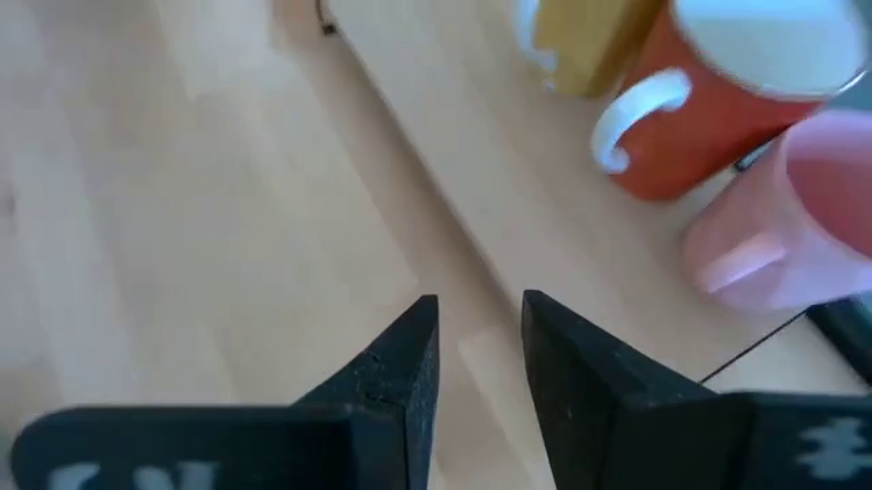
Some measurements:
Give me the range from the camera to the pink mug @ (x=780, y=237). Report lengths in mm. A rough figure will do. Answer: 205 mm
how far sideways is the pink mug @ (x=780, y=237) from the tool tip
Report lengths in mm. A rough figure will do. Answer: 151 mm to the right
